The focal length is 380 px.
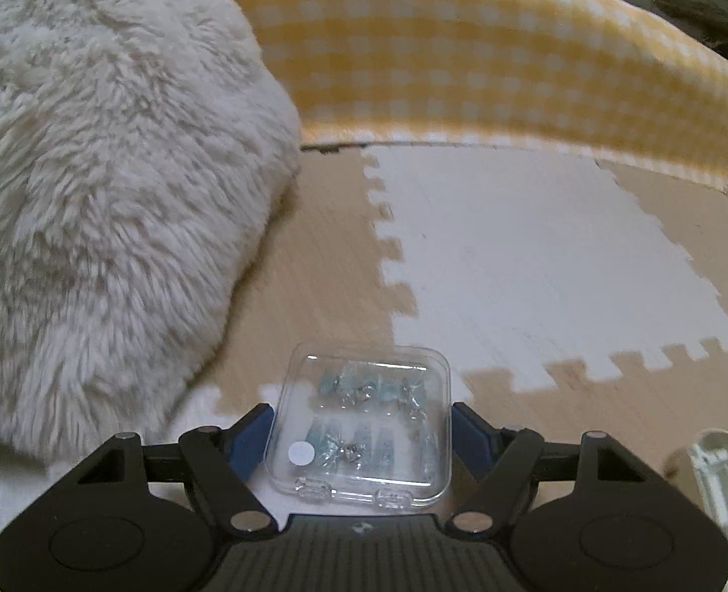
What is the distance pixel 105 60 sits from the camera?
0.100 metres

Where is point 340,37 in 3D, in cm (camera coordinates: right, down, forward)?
(-2.1, -23.7, 28.5)

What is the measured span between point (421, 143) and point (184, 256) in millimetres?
311

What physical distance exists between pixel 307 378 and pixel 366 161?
0.243 metres

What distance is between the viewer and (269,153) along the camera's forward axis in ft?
0.671

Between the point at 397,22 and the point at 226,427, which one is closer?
the point at 226,427

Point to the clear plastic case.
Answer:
[368,423]

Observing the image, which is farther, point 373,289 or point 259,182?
point 373,289

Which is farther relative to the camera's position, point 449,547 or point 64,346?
point 64,346

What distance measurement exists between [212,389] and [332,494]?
0.259 ft

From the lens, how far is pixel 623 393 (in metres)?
0.160

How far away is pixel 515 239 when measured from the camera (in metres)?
0.253

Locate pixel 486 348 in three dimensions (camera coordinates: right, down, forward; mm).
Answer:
(63, 26, 185)

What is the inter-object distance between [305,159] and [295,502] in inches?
12.29

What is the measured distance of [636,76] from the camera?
0.931 feet

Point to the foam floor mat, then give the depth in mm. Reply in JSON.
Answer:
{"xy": [539, 258], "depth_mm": 238}

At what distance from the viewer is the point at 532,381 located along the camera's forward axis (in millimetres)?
170

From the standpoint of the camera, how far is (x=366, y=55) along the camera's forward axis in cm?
30.3

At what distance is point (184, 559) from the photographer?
0.044 meters
